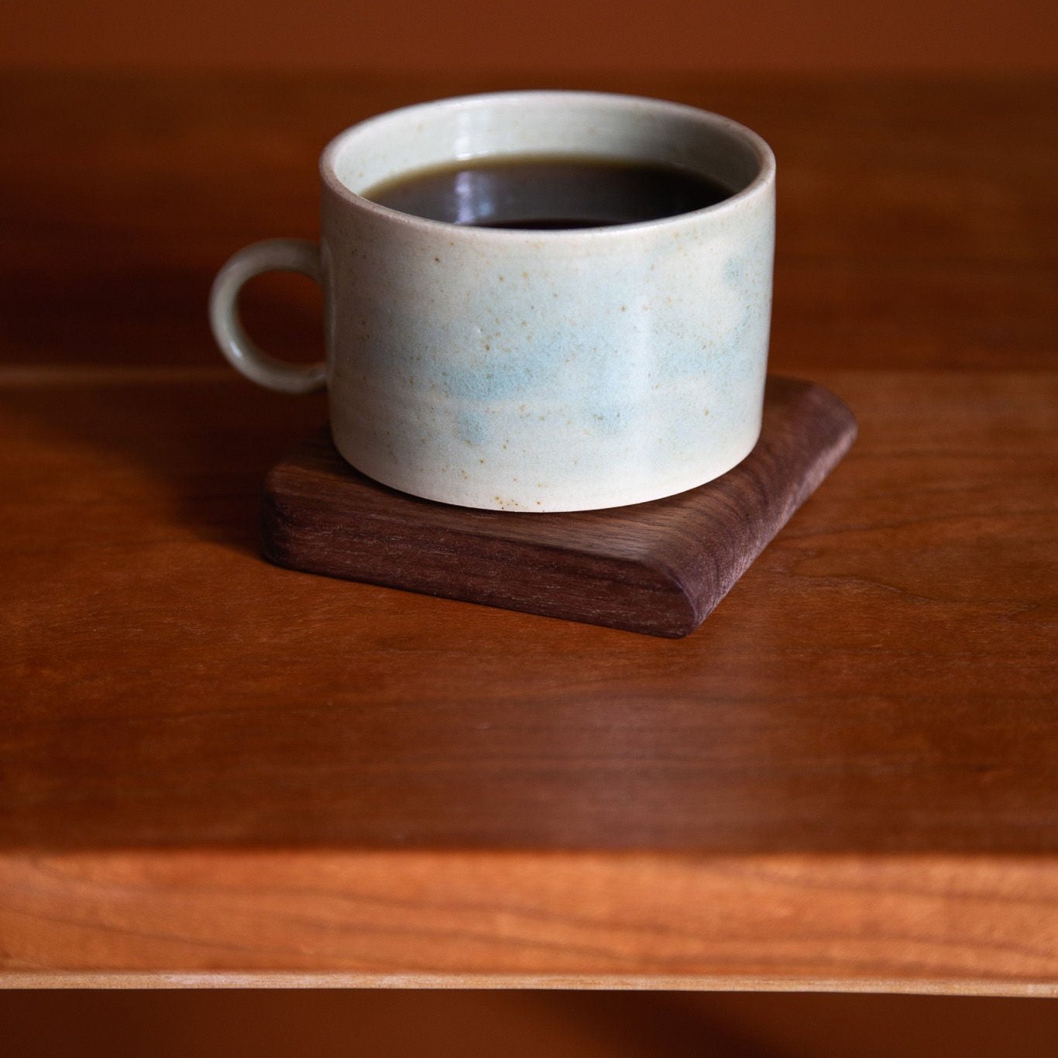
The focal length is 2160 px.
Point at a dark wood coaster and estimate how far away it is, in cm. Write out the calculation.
Location: (562, 549)
Edges: (266, 554), (841, 456)
Span in pixels = sqrt((841 - 266)^2 + (554 - 456)^2) = 583 px
Physical span: about 11.4 cm
Distance from the camera = focal length * physical span / span in pixels = 2160 * 11.4 / 583 = 42.2 cm
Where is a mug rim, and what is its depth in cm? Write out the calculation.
Location: (548, 235)
Edges: (320, 171), (774, 162)
Span in pixels = sqrt((774 - 320)^2 + (171 - 162)^2) = 454 px
Physical span: about 8.8 cm
Distance from the camera = focal length * physical span / span in pixels = 2160 * 8.8 / 454 = 41.9 cm
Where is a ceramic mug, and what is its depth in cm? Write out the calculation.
Location: (532, 312)
Edges: (211, 317), (769, 304)
Span in pixels = sqrt((769 - 211)^2 + (317 - 304)^2) = 558 px
Physical span: about 10.7 cm
Distance from the camera = focal length * physical span / span in pixels = 2160 * 10.7 / 558 = 41.4 cm
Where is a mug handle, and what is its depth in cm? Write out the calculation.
Location: (233, 323)
Edges: (257, 242), (268, 389)
Span in pixels = sqrt((268 - 257)^2 + (389 - 242)^2) = 147 px
Physical span: about 3.1 cm
Distance from the camera = focal length * physical span / span in pixels = 2160 * 3.1 / 147 = 45.6 cm
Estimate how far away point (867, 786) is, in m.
0.374
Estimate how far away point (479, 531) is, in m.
0.415
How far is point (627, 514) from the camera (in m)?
0.420
